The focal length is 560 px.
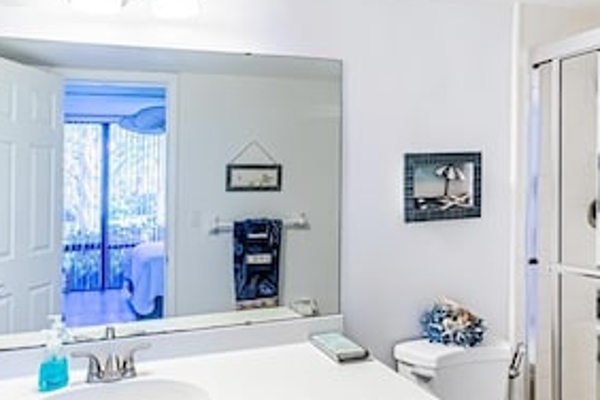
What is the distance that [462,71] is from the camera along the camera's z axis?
7.36 ft

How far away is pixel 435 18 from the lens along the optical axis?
2.18 m

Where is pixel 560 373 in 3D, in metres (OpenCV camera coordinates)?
(1.05, 0.71, 2.44)

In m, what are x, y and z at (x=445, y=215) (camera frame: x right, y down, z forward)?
(0.54, 0.06, 2.21)

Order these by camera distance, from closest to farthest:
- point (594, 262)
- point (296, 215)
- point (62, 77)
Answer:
1. point (62, 77)
2. point (296, 215)
3. point (594, 262)

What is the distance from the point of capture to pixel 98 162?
67.2 inches

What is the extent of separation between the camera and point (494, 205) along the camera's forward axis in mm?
2327

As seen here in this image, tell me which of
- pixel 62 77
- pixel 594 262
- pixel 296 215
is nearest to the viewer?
pixel 62 77

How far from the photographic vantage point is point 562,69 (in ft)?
7.82

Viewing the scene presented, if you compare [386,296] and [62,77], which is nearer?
[62,77]

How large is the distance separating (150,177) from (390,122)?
91cm

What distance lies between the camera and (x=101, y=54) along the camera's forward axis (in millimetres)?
1676

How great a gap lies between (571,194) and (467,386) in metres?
0.94

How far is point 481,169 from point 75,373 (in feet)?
5.45

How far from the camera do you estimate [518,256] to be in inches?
93.7

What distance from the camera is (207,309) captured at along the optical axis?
1.86 m

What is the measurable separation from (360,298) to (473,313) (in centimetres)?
50

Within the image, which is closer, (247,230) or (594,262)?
(247,230)

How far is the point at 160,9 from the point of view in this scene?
1.60 metres

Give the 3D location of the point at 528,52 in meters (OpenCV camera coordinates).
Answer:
(0.92, -0.61, 2.37)

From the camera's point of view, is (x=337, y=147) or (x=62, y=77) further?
(x=337, y=147)

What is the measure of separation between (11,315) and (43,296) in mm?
104

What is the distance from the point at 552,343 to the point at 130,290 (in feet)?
5.70
